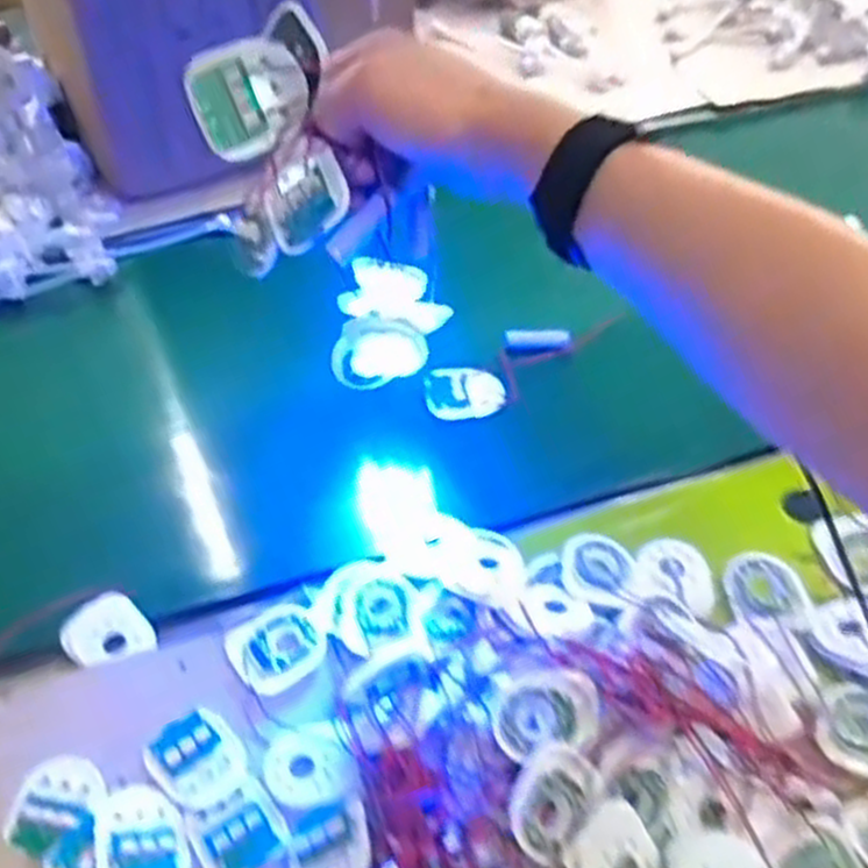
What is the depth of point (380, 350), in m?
0.565
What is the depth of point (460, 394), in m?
0.691
